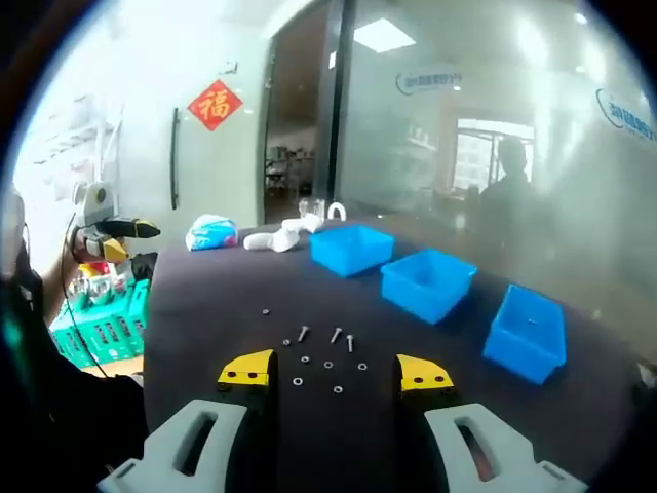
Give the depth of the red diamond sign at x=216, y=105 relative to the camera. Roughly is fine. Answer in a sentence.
It's roughly 46 in from the lens.
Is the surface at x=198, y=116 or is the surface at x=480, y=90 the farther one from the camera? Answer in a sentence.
The surface at x=198, y=116 is the more distant one.
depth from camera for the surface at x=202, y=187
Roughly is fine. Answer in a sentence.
I'd estimate 54 in.
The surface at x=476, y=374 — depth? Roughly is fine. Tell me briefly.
Around 8 in.
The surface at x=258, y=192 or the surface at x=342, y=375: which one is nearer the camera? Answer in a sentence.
The nearer one is the surface at x=342, y=375.
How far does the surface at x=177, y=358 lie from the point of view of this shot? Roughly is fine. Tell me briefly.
Close to 7 in.
